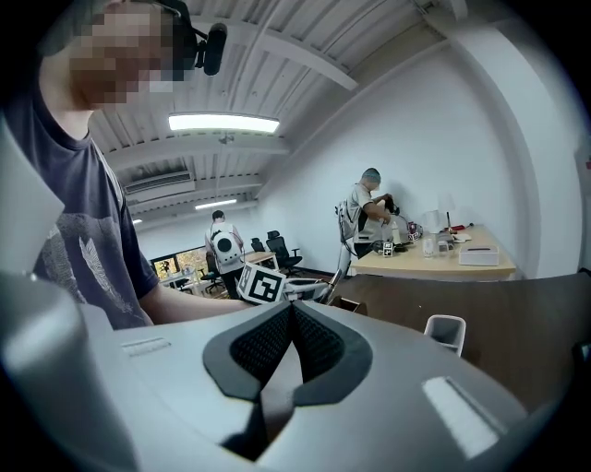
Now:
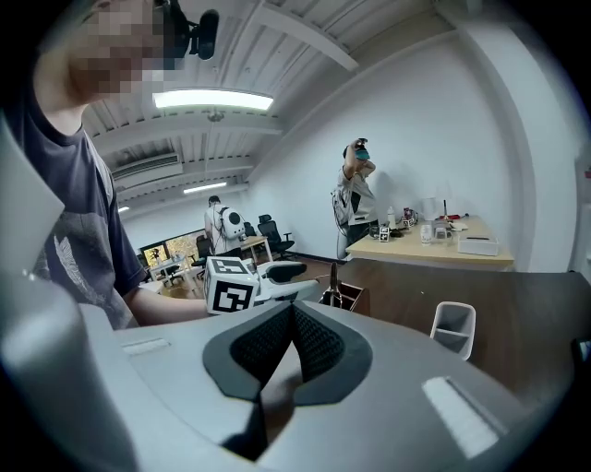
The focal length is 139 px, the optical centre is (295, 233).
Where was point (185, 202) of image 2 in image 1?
[196, 217]
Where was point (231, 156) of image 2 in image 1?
[241, 174]
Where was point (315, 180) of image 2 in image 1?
[321, 197]
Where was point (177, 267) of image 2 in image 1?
[186, 280]
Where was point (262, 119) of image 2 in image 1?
[270, 139]
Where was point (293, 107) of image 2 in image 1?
[298, 127]
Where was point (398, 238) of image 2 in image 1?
[402, 253]
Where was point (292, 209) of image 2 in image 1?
[299, 225]
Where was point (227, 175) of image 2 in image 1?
[237, 192]
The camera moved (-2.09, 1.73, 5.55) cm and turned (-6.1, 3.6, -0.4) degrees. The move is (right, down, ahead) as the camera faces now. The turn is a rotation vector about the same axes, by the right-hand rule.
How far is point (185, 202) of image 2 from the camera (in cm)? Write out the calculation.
Same point in image 1: (196, 217)
Lens distortion: too large to triangulate
Depth by eye: about 355.2 cm
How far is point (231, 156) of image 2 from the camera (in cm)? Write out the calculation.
Same point in image 1: (241, 174)
Lens distortion: too large to triangulate
Depth by eye: about 302.8 cm
